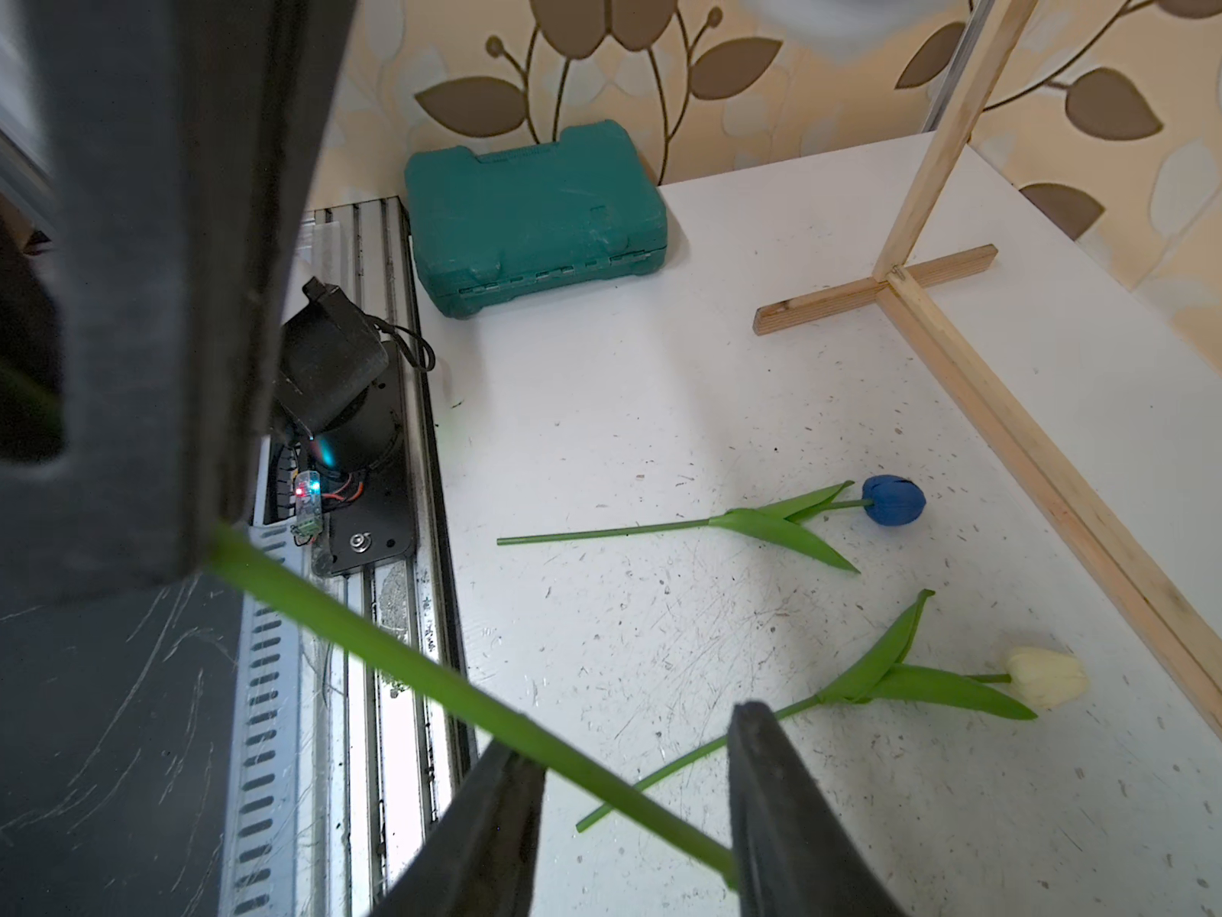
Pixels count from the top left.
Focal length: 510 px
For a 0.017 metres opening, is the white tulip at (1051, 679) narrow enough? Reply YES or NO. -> NO.
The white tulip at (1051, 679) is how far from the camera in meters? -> Approx. 0.312 metres.
